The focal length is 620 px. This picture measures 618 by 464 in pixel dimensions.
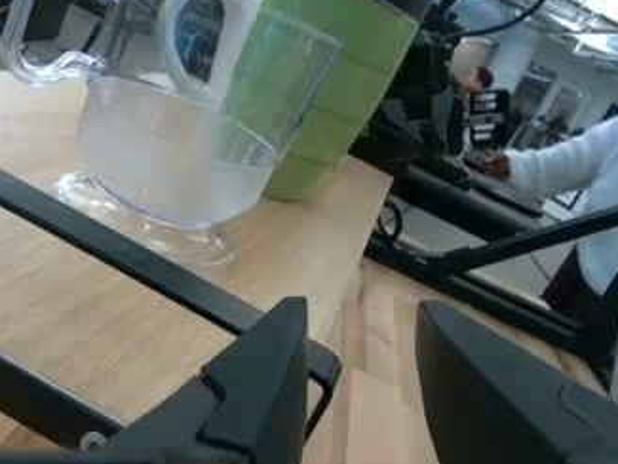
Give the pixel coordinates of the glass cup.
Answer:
(160, 109)

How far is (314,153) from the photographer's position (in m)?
0.31

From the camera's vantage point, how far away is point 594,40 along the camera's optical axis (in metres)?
4.14

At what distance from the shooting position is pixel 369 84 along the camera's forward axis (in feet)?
0.97

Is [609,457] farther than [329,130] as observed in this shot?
No

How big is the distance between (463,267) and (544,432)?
0.60 m

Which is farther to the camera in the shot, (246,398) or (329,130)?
(329,130)

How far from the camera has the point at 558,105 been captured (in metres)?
4.17

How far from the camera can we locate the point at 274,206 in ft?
1.06

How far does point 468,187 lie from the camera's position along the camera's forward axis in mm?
780

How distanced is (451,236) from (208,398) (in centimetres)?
66.3

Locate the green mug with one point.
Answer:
[347,48]

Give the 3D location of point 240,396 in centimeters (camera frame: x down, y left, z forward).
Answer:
(1.8, 0.8, 7.0)

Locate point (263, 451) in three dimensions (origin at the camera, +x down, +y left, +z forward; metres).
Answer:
(0.022, 0.005, 0.063)

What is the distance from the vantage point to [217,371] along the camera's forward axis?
0.08 metres

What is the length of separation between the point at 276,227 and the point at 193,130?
0.10m

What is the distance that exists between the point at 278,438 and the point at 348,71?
0.763 ft

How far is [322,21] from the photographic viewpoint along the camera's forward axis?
0.868ft
